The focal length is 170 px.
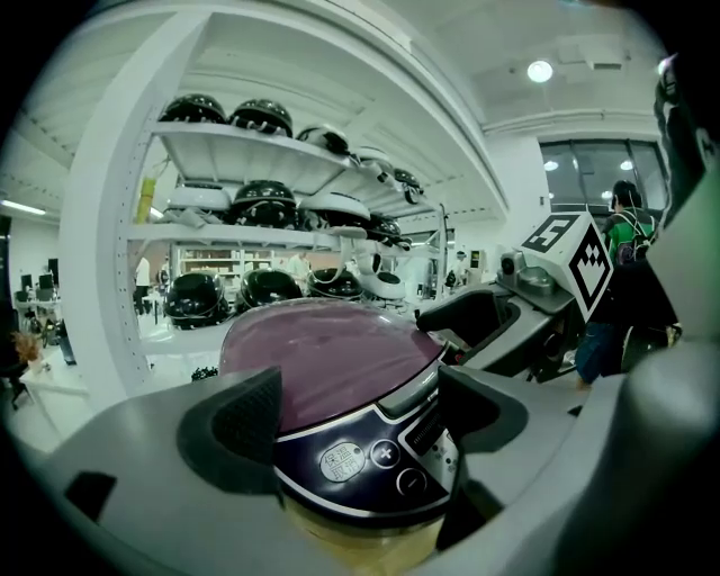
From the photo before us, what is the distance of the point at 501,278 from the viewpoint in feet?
0.524

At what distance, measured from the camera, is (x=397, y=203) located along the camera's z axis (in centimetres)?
133.9

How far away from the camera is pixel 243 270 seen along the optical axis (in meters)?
4.380

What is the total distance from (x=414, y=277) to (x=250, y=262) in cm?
509.0

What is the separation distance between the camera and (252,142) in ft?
1.694

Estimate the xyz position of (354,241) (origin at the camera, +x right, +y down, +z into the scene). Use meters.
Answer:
(-0.036, -0.222, 0.838)

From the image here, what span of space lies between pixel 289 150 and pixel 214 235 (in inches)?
19.38

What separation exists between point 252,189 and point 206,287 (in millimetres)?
509

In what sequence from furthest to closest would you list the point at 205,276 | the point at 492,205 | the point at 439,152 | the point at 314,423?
the point at 492,205
the point at 439,152
the point at 205,276
the point at 314,423

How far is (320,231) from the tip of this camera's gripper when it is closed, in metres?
0.770

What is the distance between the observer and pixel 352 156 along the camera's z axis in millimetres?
766

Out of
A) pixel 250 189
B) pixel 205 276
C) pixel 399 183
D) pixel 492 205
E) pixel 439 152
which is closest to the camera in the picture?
pixel 250 189

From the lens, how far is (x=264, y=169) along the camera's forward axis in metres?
0.790

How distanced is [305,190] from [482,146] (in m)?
2.235

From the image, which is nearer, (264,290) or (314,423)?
(314,423)

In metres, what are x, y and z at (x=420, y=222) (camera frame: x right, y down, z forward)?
(1.876, -2.053, 5.173)

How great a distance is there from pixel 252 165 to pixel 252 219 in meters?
0.479

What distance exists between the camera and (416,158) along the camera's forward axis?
2006 mm

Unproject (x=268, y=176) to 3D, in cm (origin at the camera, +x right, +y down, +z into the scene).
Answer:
(-58.5, -68.3, 87.5)

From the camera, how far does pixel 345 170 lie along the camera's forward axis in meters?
0.832

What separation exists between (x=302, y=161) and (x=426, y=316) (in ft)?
3.115

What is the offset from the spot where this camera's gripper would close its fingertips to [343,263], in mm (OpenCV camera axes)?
(-95, -155, 680)

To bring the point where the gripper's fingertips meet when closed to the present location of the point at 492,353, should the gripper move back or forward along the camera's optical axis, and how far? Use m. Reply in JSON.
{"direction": "back", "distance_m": 0.021}

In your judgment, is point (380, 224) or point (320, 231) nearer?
point (320, 231)

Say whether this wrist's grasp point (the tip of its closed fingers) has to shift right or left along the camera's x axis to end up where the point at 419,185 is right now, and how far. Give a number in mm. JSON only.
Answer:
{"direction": "right", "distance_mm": 424}

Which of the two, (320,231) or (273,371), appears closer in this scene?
(273,371)

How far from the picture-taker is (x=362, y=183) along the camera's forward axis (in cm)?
102.4
